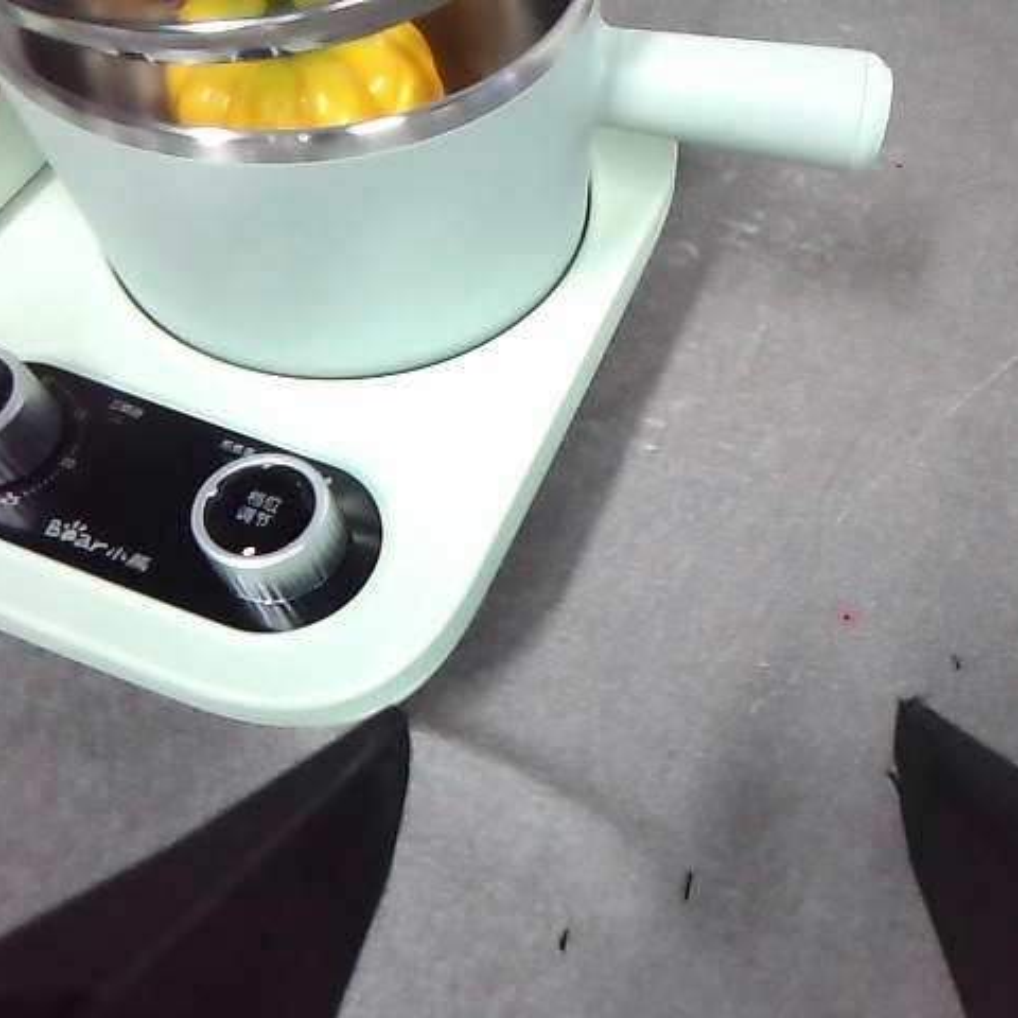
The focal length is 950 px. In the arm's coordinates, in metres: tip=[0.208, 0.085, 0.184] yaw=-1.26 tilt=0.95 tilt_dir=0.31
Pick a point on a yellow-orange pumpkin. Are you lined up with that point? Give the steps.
Yellow-orange pumpkin: at (304, 75)
Going straight down, the gripper lands at: (643, 949)
Gap right in the picture ≈ -0.097 m
Gap up in the picture ≈ 0.204 m
Picture right, in the arm's axes = (cos(yaw), sin(yaw)) = (cos(-1.26), sin(-1.26)) = (0.306, -0.952)
Picture up, in the arm's axes = (-sin(yaw), cos(yaw)) = (0.952, 0.306)
Move = gap right × picture right + gap up × picture up = -0.097 × (0.306, -0.952) + 0.204 × (0.952, 0.306) = (0.165, 0.155) m
Target = tip + move = (0.208, 0.085) + (0.165, 0.155) = (0.373, 0.240) m
Distance to move = √(0.165² + 0.155²) = 0.226 m
Lined up (within 0.02 m)? 0.226 ≥ 0.02, so no
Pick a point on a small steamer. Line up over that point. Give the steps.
Small steamer: at (338, 211)
Going straight down, the gripper lands at: (643, 949)
Gap right in the picture ≈ -0.074 m
Gap up in the picture ≈ 0.137 m
Picture right, in the arm's axes = (cos(yaw), sin(yaw)) = (cos(-1.26), sin(-1.26)) = (0.306, -0.952)
Picture up, in the arm's axes = (-sin(yaw), cos(yaw)) = (0.952, 0.306)
Move = gap right × picture right + gap up × picture up = -0.074 × (0.306, -0.952) + 0.137 × (0.952, 0.306) = (0.108, 0.112) m
Target = tip + move = (0.208, 0.085) + (0.108, 0.112) = (0.316, 0.197) m
Distance to move = √(0.108² + 0.112²) = 0.156 m
Lined up before the move (within 0.02 m)? 0.156 ≥ 0.02, so no
